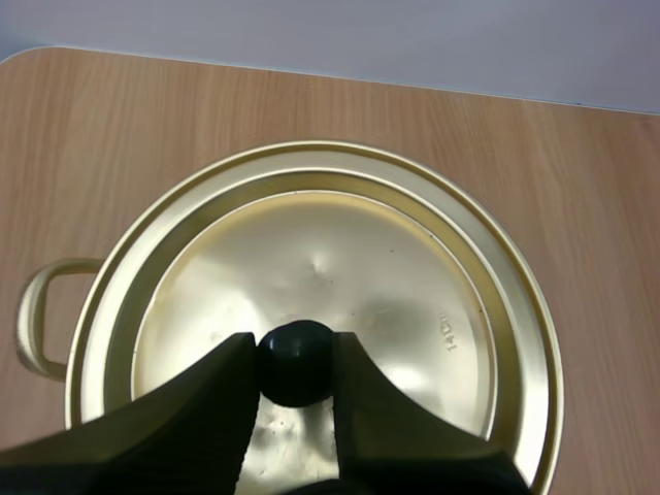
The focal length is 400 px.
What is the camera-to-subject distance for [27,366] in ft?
0.504

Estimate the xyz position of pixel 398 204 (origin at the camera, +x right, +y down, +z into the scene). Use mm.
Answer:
(23, -16, 149)

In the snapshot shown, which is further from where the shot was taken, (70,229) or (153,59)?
(153,59)

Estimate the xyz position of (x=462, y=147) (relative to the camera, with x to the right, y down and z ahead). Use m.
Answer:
(0.103, -0.081, 0.330)

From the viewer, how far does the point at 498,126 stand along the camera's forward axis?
34.3 cm

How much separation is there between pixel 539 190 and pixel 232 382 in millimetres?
314

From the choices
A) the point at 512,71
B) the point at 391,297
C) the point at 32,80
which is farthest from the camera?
the point at 512,71

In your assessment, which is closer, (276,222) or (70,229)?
(276,222)

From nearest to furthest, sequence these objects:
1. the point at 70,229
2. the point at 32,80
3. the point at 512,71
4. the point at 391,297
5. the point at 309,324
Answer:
the point at 309,324
the point at 391,297
the point at 70,229
the point at 32,80
the point at 512,71

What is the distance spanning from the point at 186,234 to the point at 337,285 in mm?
59

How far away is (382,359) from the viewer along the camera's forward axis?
143 mm

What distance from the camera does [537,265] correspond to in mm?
311

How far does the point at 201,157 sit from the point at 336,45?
130mm

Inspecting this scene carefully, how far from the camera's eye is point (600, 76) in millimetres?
337

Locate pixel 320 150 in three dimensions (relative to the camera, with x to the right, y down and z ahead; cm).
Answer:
(-0.6, -3.6, 14.9)

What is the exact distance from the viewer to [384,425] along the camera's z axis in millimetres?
65

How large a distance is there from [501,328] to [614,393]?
228 mm

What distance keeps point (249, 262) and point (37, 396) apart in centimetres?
17.9

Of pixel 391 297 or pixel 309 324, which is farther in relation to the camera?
pixel 391 297

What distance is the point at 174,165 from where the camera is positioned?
0.278 m

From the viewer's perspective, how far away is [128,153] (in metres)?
0.274

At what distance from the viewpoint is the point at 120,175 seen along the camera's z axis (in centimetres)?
26.8

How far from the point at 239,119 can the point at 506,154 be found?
219mm
